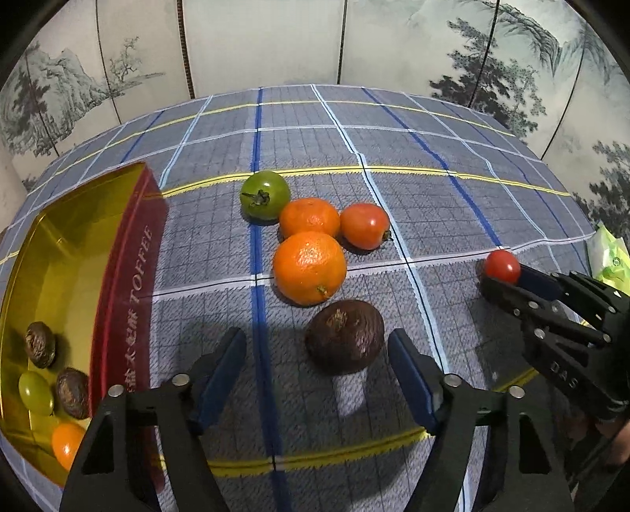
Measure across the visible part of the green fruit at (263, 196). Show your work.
Real size: about 3.6 cm
Opposite edges: (249, 216), (279, 175)
Apparent size = sqrt((279 - 249)^2 + (216 - 175)^2) = 51 px
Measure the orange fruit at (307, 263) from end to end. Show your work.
Real size: about 3.9 cm
Opposite edges: (299, 232), (319, 303)
Apparent size = sqrt((319 - 299)^2 + (303 - 232)^2) = 74 px
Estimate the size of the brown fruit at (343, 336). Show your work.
Real size: about 3.9 cm
Opposite edges: (305, 343), (383, 330)
Apparent size = sqrt((383 - 305)^2 + (343 - 330)^2) = 79 px
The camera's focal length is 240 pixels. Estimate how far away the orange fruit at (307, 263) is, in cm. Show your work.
Depth = focal length * real size / apparent size = 240 * 3.9 / 74 = 12.6 cm
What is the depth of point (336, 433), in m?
0.10
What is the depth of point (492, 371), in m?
0.12
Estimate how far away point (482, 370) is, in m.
0.12
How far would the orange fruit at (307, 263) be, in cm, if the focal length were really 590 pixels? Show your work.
Depth = focal length * real size / apparent size = 590 * 3.9 / 74 = 31.1 cm
